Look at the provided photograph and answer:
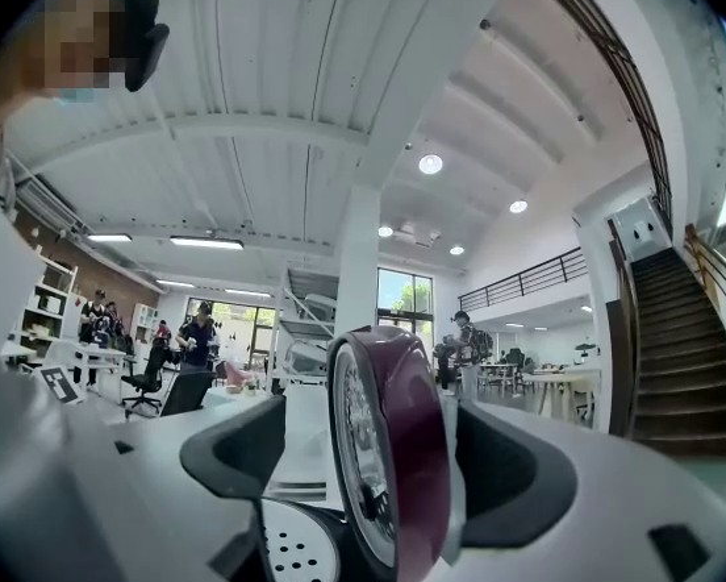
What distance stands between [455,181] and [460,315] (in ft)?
14.60

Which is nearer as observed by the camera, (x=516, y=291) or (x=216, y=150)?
(x=216, y=150)

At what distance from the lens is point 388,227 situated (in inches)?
263.29

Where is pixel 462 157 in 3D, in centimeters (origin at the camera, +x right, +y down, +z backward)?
(266.1, -368.6, -454.8)

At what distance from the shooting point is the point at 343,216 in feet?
8.32

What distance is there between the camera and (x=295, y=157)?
1690 millimetres

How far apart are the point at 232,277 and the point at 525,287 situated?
8451mm

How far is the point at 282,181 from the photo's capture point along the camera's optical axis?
77.51 inches

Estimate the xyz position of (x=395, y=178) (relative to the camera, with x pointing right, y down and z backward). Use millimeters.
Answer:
(896, -3220, -5258)

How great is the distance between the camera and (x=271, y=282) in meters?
4.77

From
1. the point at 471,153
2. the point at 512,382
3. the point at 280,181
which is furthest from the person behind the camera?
the point at 471,153

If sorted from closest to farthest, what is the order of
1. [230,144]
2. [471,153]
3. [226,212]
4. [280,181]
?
1. [230,144]
2. [280,181]
3. [226,212]
4. [471,153]

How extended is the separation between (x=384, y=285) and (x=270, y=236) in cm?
529.3

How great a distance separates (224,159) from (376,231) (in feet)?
5.78

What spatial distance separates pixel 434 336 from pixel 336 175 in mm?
6945

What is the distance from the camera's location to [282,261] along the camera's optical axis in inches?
153.97

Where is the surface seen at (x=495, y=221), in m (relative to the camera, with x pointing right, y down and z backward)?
(4.988, -2.695, -6.539)

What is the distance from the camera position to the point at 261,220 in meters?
2.63

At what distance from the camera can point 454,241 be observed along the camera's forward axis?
24.550ft

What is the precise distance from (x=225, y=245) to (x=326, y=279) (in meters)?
1.85

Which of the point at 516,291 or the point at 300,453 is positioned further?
the point at 516,291

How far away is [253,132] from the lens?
1.23 meters

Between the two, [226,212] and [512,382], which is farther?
[512,382]
